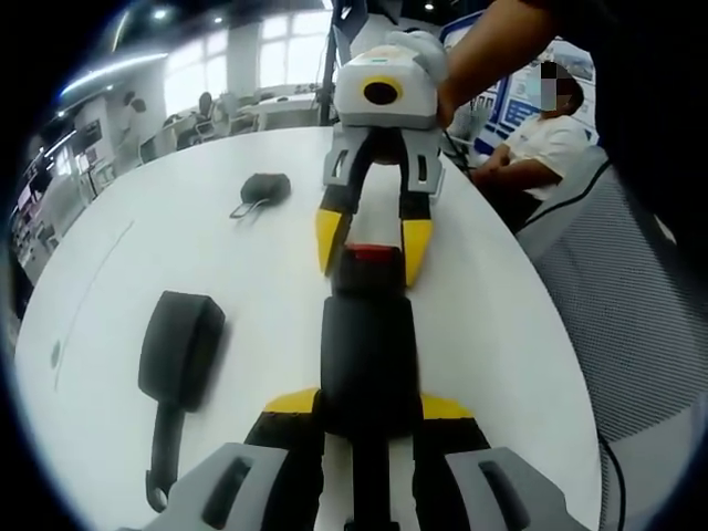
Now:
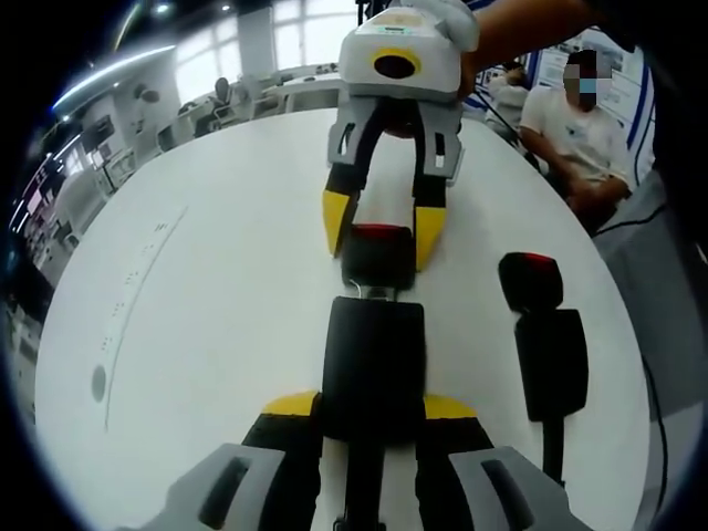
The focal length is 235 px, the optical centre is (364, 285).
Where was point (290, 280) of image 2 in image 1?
[172, 273]
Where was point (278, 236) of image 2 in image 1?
[179, 240]
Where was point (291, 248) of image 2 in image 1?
[182, 249]
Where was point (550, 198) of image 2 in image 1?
[468, 197]
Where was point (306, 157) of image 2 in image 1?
[229, 175]
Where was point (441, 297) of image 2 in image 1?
[273, 286]
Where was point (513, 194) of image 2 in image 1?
hidden
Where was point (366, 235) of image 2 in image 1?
moved
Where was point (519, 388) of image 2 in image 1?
hidden
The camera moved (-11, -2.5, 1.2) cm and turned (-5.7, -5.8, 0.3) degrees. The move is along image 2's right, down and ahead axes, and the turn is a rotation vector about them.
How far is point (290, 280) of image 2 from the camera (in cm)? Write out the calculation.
Match in image 1: (172, 273)
Lens distortion: too large to triangulate
Estimated depth: about 17.4 cm
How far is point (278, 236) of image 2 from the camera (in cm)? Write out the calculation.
Match in image 1: (179, 240)
Lens distortion: too large to triangulate
Estimated depth: about 20.4 cm
